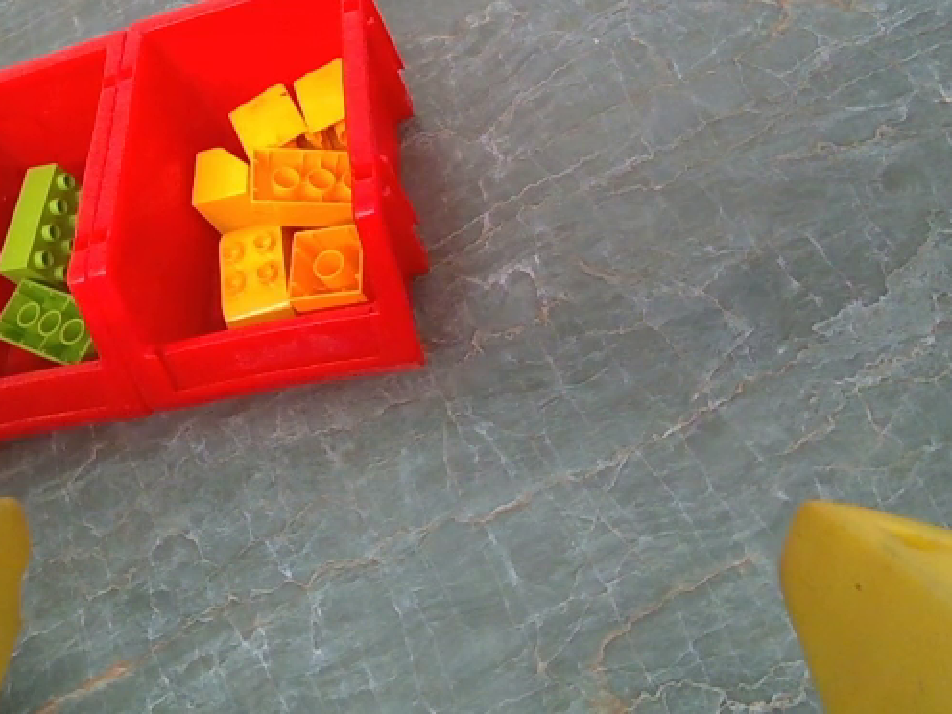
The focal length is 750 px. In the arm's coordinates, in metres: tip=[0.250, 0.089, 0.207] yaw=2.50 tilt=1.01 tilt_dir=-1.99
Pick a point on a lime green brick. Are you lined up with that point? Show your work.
Lime green brick: pixel (37, 250)
Spot straight below the gripper: (604, 628)
Error right in the image ≈ -0.253 m
Error up in the image ≈ 0.174 m
Image right, in the arm's axes = (cos(yaw), sin(yaw)) = (cos(2.50), sin(2.50)) = (-0.801, 0.598)
Image up, in the arm's axes = (-sin(yaw), cos(yaw)) = (-0.598, -0.801)
Move = error right · image right + error up · image up = -0.253 · (-0.801, 0.598) + 0.174 · (-0.598, -0.801) = (0.099, -0.291) m
Goal = tip + move = (0.250, 0.089) + (0.099, -0.291) = (0.349, -0.202) m
Length of the move = √(0.099² + (-0.291)²) = 0.307 m
Lined up (within 0.02 m)? 0.307 ≥ 0.02, so no
